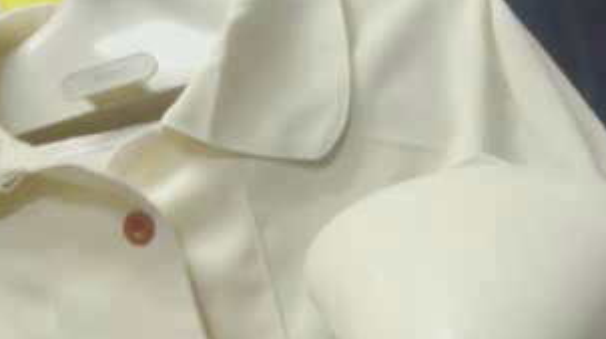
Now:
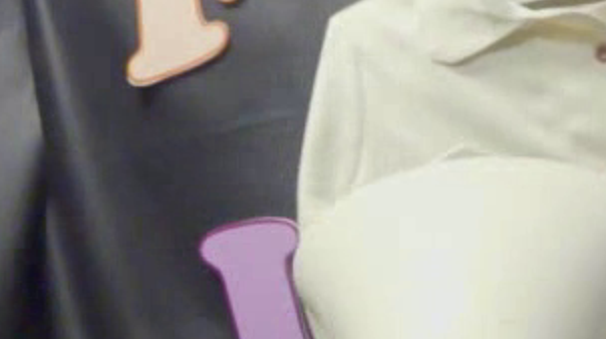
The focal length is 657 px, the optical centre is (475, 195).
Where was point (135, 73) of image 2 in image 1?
out of view
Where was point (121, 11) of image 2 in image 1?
out of view
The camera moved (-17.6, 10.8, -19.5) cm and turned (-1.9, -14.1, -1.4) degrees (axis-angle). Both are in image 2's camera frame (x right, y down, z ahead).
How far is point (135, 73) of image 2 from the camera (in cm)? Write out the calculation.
Same point in image 1: out of view, so can't triangulate
Depth by eye ≈ 79.8 cm
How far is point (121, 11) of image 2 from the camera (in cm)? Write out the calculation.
Same point in image 1: out of view, so can't triangulate
Depth by eye ≈ 81.5 cm
